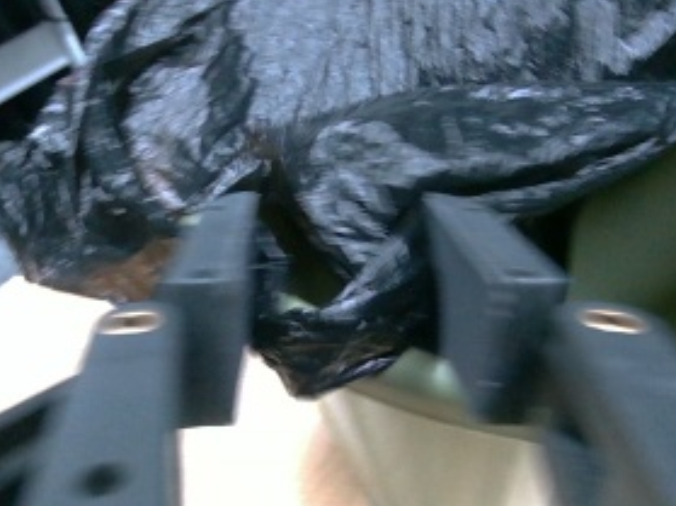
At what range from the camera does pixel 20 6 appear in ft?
5.78

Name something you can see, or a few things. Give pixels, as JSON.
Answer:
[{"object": "bag", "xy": [400, 66]}]

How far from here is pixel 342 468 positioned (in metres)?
0.28

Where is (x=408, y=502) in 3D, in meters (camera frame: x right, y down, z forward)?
(0.029, 0.103, 0.217)

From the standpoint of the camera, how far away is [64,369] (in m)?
0.35

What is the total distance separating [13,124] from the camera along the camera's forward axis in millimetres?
1991

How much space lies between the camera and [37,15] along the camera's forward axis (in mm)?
1811

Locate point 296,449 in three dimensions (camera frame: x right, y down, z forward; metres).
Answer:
(-0.023, 0.110, 0.293)

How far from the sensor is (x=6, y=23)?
1760mm

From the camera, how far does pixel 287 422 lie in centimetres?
30.5

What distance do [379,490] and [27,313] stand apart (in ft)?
1.03

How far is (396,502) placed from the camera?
22.6 cm
